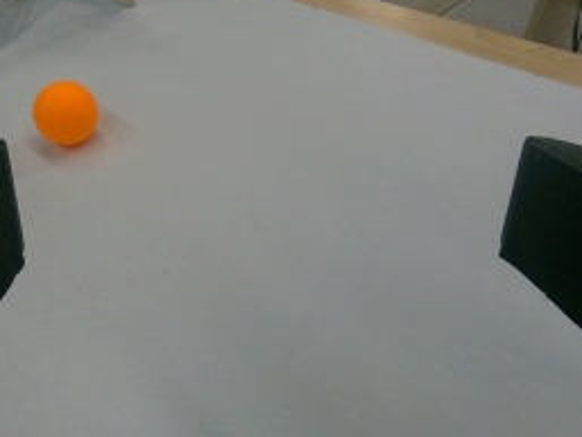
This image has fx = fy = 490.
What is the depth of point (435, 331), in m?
0.21
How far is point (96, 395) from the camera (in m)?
0.20
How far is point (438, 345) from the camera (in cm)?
20.7
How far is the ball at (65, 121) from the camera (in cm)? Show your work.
Real size ≈ 4.2 cm
Edges: (65, 80), (65, 148)
Apparent size = 148 − 80 = 68 px
Distance from the camera = focal length × real size ÷ apparent size = 490 × 4.2 ÷ 68 = 30.3 cm
